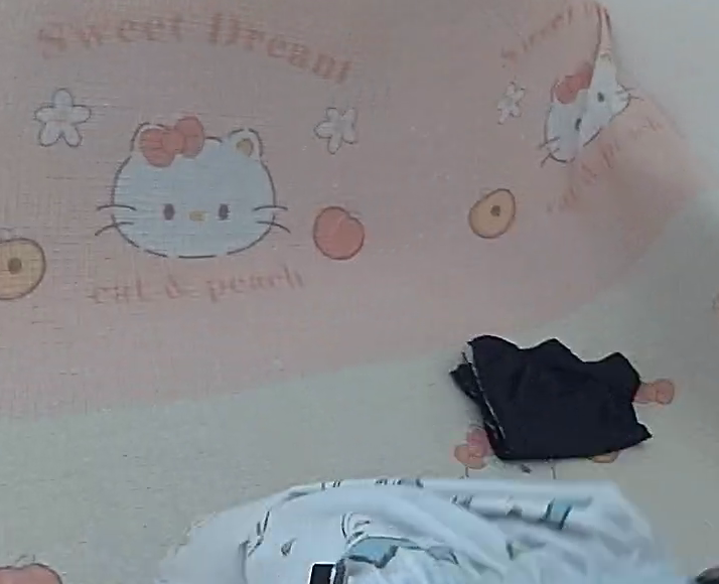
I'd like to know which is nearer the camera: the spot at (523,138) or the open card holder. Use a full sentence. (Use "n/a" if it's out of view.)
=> n/a
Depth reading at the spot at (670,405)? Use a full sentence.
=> Looking through the camera, the spot at (670,405) is about 61.7 centimeters away.
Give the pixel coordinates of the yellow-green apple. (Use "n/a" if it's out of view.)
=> n/a
